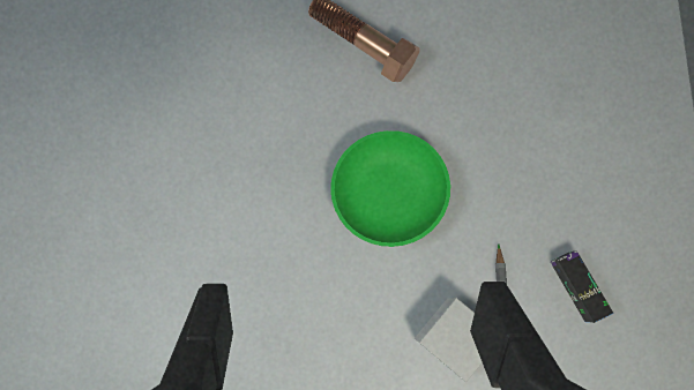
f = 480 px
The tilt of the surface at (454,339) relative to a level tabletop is 0°.
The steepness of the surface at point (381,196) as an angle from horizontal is 0°.
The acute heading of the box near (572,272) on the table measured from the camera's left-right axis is 63°.
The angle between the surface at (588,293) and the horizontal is 0°.
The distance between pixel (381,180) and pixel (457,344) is 6 inches.
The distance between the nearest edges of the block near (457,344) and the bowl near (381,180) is 2 inches.
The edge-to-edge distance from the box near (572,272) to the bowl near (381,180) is 3 inches.
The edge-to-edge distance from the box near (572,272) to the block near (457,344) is 3 inches.
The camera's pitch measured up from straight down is 13°.
